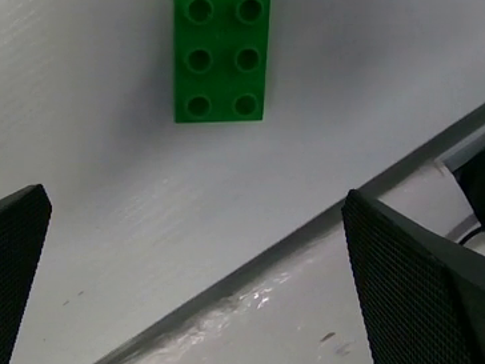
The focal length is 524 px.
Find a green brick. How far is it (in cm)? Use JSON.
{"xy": [223, 26], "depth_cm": 16.8}
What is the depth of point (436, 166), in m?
0.21
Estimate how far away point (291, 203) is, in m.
0.21
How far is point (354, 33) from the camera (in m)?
0.19
